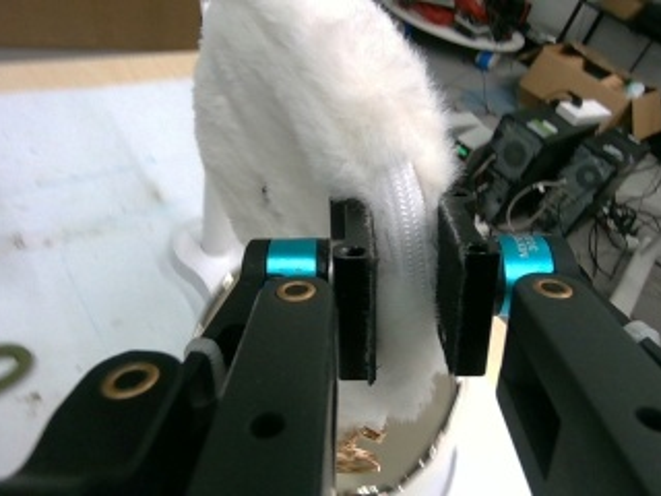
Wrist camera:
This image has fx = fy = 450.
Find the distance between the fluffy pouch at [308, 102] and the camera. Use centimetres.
11.0 centimetres
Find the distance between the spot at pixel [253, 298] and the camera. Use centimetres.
8.5 centimetres
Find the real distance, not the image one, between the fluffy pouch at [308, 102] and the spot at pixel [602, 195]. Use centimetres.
161.2 centimetres
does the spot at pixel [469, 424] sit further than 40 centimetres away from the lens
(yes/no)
no
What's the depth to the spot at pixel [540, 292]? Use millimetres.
72 millimetres
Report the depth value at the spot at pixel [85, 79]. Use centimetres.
46.5 centimetres
